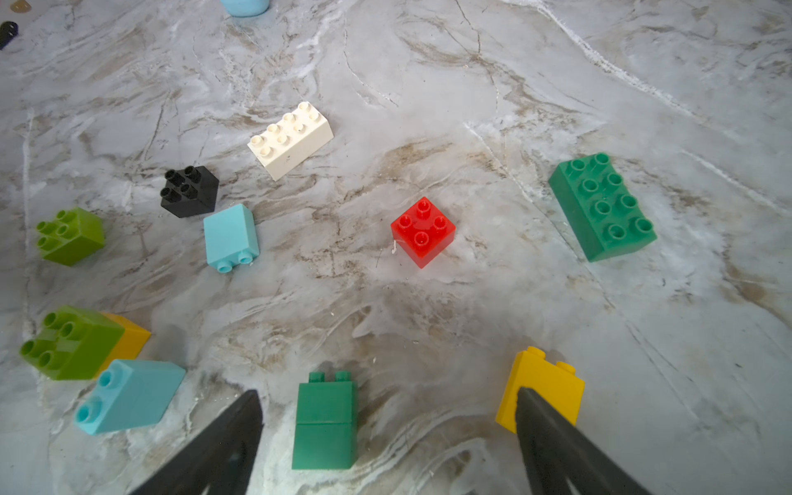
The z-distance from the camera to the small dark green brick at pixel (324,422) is 6 inches.
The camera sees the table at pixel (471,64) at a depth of 10 inches.
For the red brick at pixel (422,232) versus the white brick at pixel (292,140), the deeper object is the white brick.
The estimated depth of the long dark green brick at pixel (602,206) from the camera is 7 inches.
